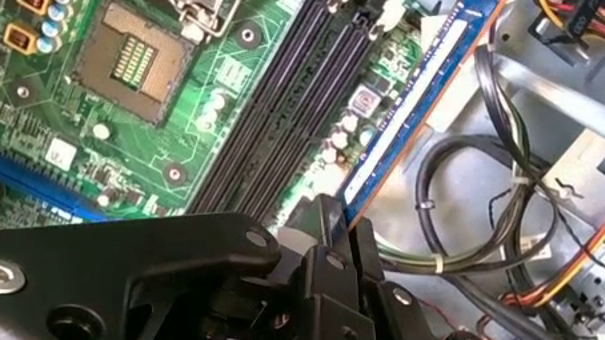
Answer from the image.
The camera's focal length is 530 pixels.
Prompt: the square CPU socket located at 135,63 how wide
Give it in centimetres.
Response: Close to 4.3 centimetres.

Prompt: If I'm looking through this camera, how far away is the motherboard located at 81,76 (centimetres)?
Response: Looks like 23.4 centimetres.

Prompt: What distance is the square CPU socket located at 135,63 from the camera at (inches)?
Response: It's about 9.2 inches away.

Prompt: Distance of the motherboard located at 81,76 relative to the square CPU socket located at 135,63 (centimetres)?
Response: Around 2.5 centimetres, point to point.

